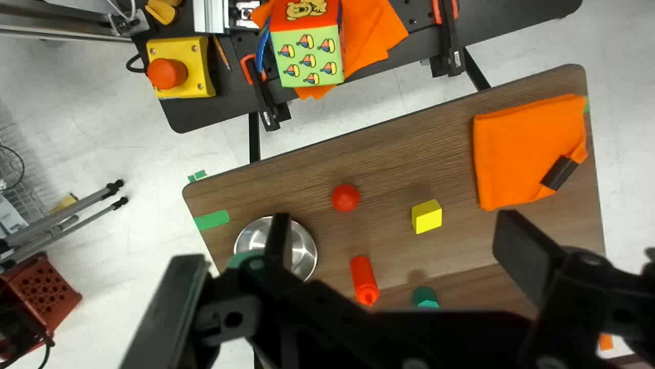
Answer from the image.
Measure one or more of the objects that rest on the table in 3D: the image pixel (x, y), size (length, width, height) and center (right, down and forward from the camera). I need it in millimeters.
1. yellow cube: [426, 216]; [47, 38, 47]; [153, 46, 588] mm
2. red ball: [345, 198]; [40, 37, 34]; [30, 19, 591] mm

